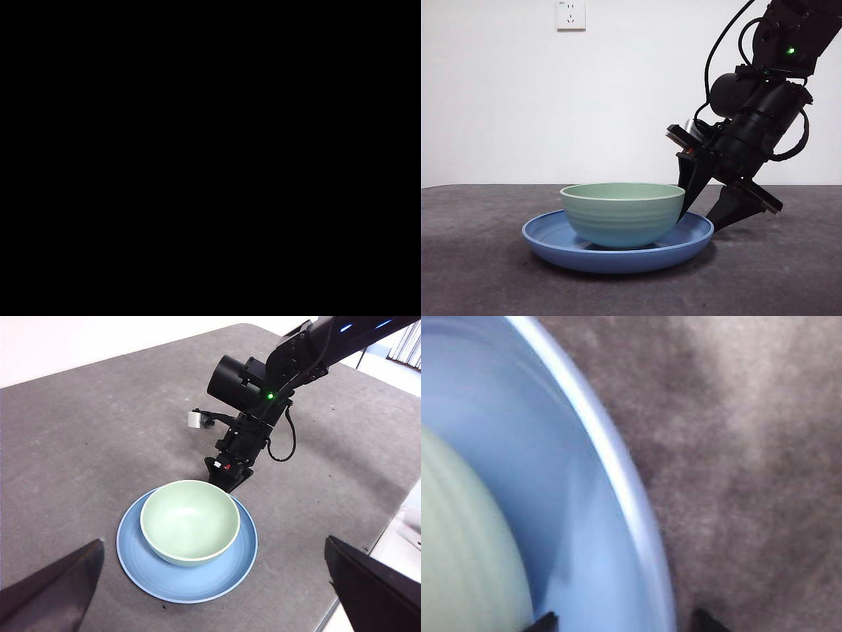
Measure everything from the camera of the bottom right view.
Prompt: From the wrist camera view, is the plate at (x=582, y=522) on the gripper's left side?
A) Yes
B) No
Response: A

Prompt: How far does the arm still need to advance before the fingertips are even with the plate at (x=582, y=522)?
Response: 0.5 inches

